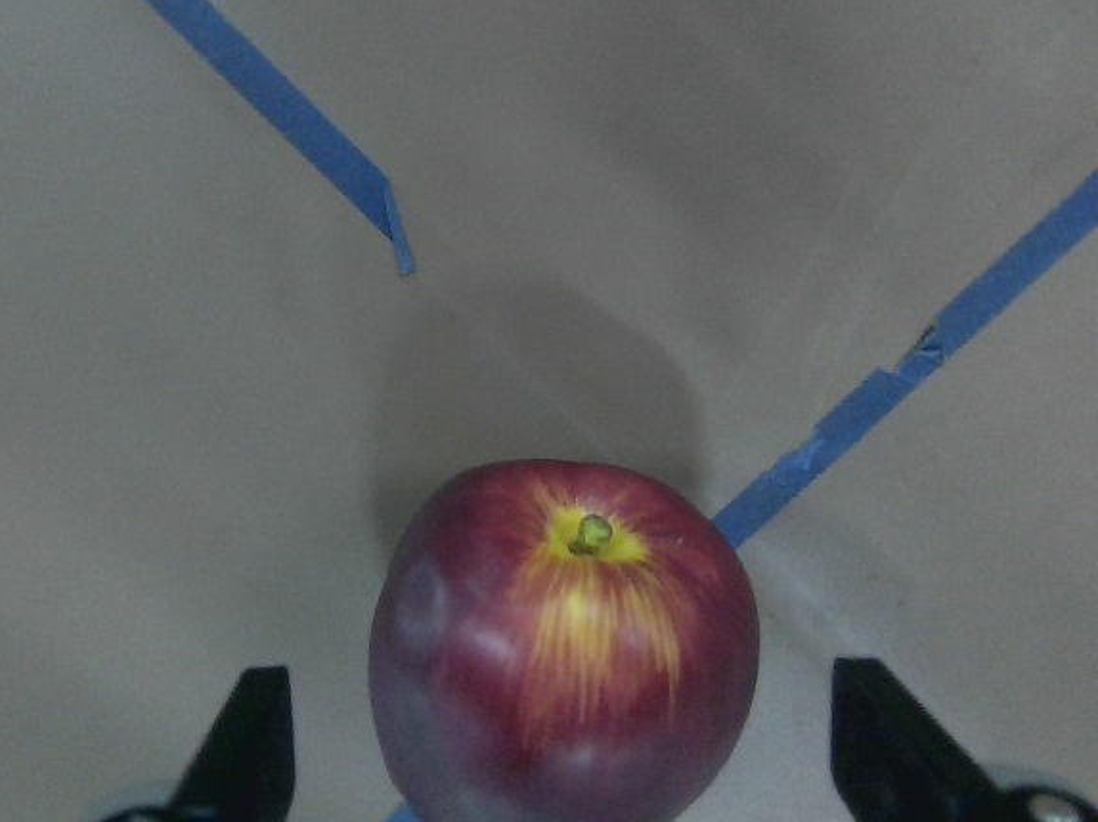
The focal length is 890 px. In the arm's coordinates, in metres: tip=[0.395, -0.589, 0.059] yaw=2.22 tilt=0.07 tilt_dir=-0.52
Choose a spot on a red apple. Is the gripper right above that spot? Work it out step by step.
Red apple: at (565, 631)
Going straight down, the gripper lands at: (555, 683)
Offset right in the image ≈ 0.003 m
Offset up in the image ≈ 0.012 m
Image right, in the arm's axes = (cos(yaw), sin(yaw)) = (cos(2.22), sin(2.22)) = (-0.605, 0.797)
Image up, in the arm's axes = (-sin(yaw), cos(yaw)) = (-0.797, -0.605)
Move = offset right × image right + offset up × image up = 0.003 × (-0.605, 0.797) + 0.012 × (-0.797, -0.605) = (-0.011, -0.005) m
Target = tip + move = (0.395, -0.589) + (-0.011, -0.005) = (0.384, -0.594) m
Length of the move = √((-0.011)² + (-0.005)²) = 0.012 m
Lined up (within 0.02 m)? 0.012 < 0.02, so yes
